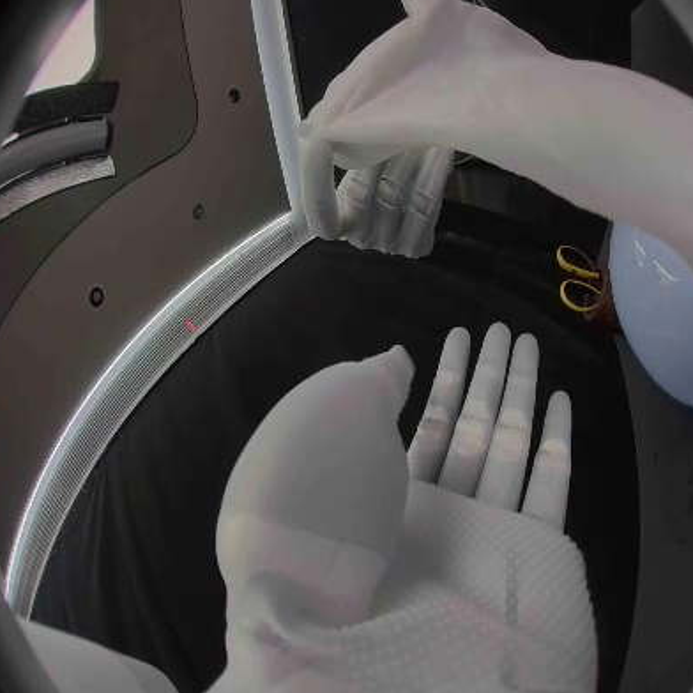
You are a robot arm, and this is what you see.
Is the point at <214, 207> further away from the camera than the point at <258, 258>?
no
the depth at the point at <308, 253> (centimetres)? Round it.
148 centimetres
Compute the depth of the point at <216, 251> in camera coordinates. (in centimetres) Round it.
117 centimetres
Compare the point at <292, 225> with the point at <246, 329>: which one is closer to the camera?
the point at <246, 329>
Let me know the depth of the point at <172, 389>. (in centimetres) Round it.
96 centimetres
